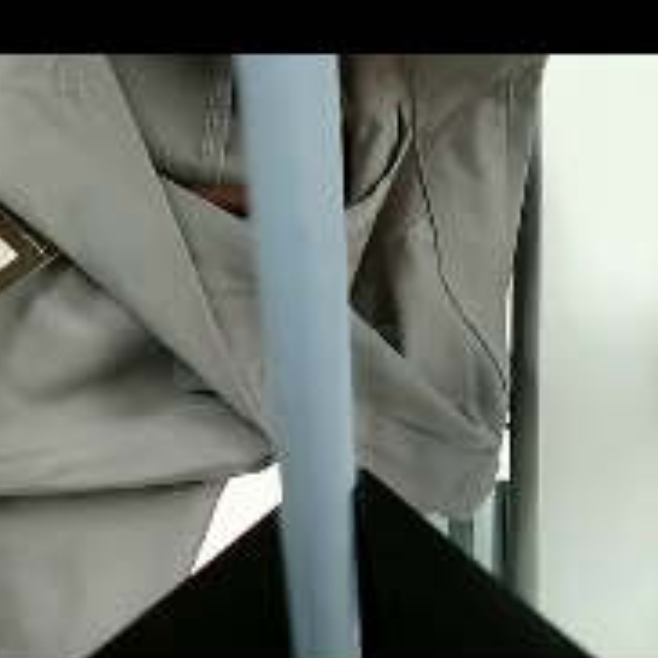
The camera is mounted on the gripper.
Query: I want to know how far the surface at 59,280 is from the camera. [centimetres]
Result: 24.5 centimetres
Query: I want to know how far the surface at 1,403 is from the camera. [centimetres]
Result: 23.5 centimetres
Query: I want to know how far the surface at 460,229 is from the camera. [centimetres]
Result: 28.9 centimetres
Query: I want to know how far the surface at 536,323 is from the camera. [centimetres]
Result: 30.8 centimetres
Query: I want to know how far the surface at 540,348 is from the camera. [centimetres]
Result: 30.7 centimetres
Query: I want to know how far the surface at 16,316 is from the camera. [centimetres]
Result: 24.0 centimetres
